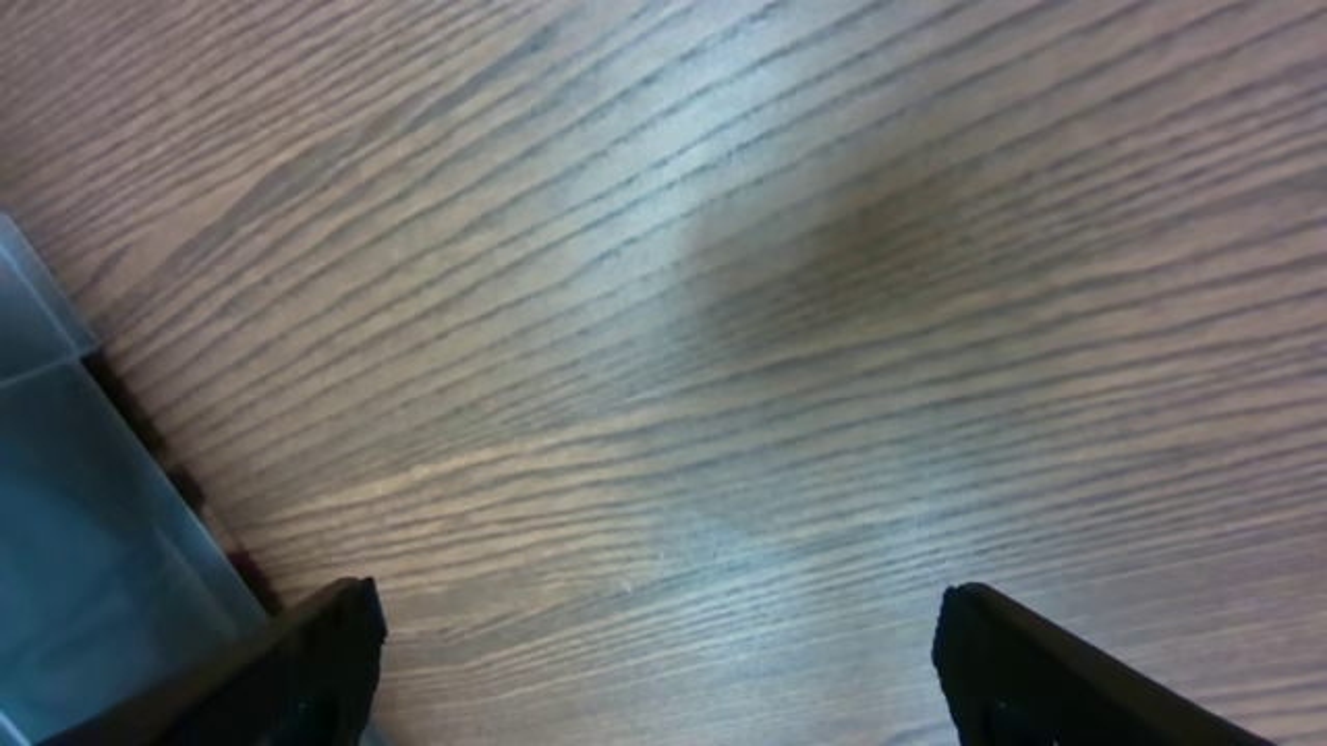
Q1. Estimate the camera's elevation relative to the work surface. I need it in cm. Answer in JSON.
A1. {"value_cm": 21.5}

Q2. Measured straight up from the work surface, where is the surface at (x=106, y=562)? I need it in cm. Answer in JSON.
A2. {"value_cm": 4.9}

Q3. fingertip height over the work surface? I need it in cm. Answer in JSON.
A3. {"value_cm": 13.9}

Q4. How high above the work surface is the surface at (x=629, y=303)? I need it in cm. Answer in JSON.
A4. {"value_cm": 0.0}

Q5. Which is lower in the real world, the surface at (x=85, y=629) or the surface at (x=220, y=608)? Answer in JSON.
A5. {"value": "surface at (x=220, y=608)"}

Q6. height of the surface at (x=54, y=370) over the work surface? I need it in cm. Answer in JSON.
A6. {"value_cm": 2.2}

